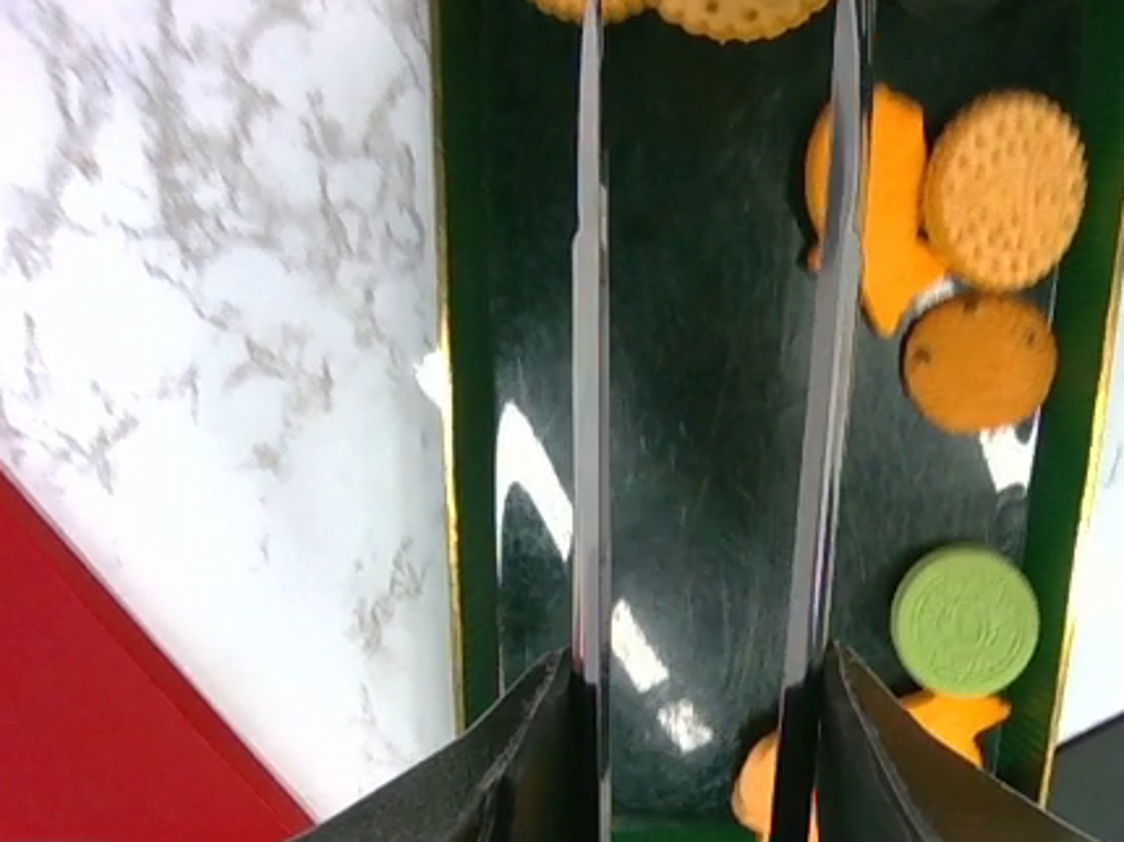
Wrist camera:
Input: Is the orange cookie at (1010, 163)'s pixel x-coordinate less than half the image width?
Output: No
Input: Should a rope on the green cookie at (963, 613) be pulled leftwards to centre it in the frame?
Output: Yes
